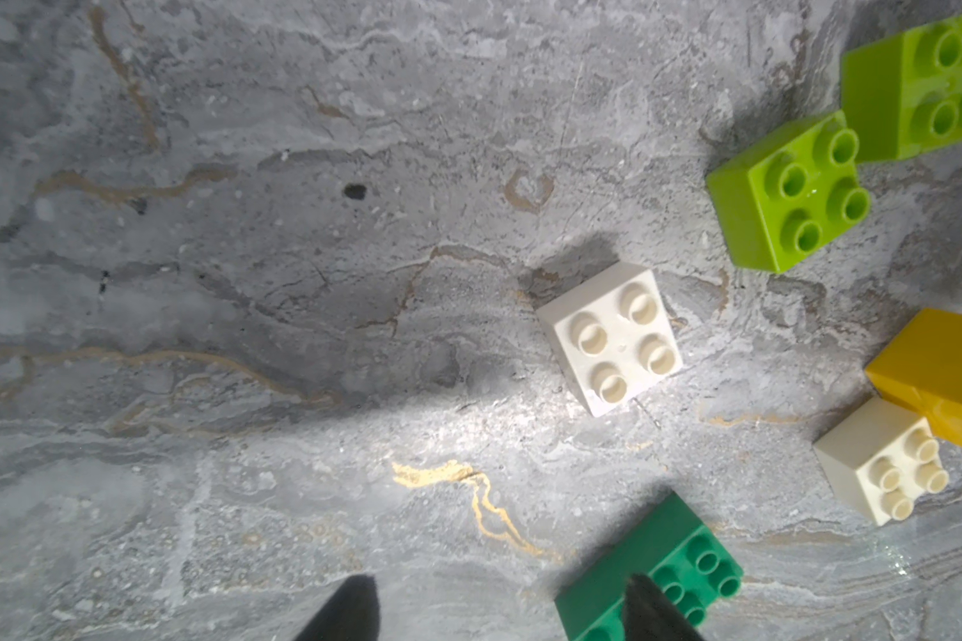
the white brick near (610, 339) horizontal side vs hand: right
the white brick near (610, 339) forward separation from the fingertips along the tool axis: 0.052 m
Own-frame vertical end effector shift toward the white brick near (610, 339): up
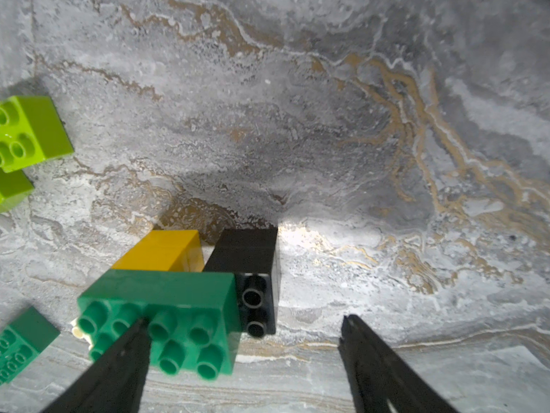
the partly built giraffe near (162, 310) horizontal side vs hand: left
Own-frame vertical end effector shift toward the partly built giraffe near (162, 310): up
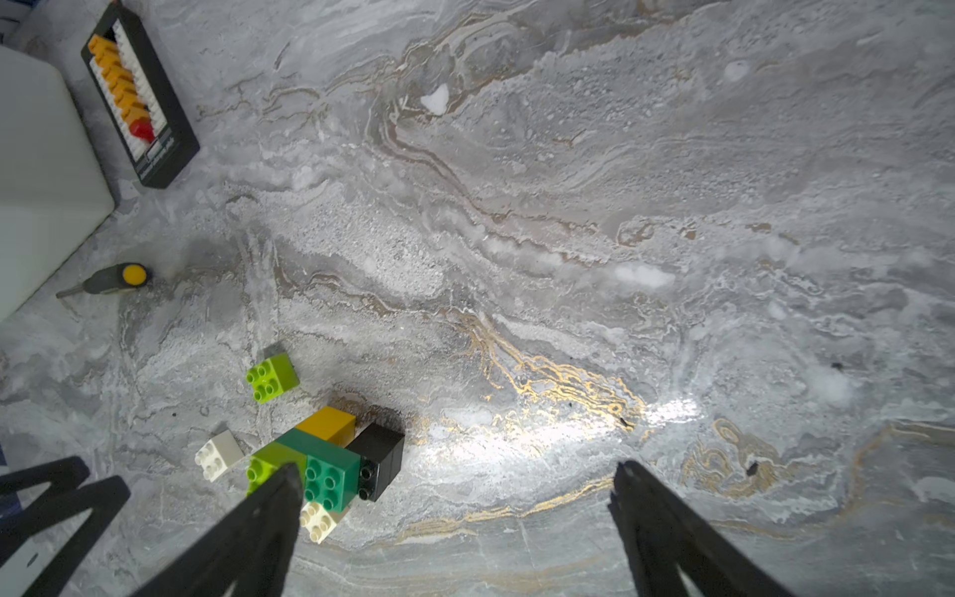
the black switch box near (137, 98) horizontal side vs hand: left
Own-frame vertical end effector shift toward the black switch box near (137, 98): up
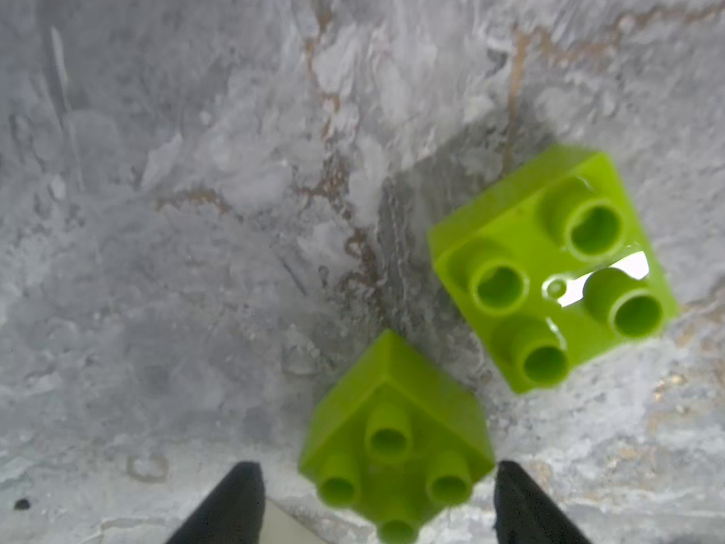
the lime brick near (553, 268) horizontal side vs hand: right
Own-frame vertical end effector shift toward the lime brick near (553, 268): up
